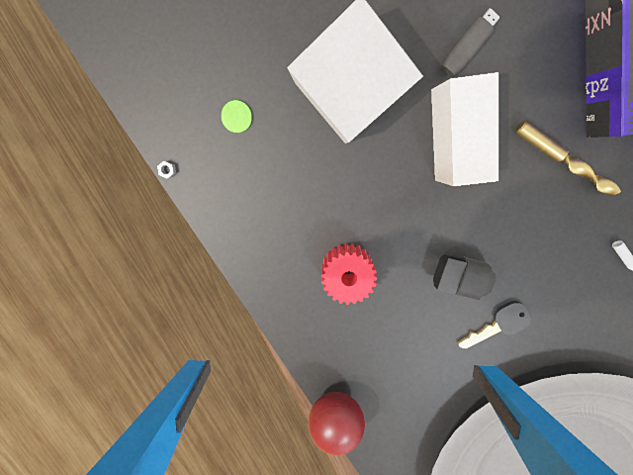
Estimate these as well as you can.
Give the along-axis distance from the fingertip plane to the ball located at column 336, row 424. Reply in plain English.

79 mm forward.

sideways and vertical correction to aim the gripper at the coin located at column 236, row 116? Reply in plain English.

Shift it 61 mm left and 104 mm up.

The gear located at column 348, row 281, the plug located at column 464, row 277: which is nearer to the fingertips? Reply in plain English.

The gear sits closer.

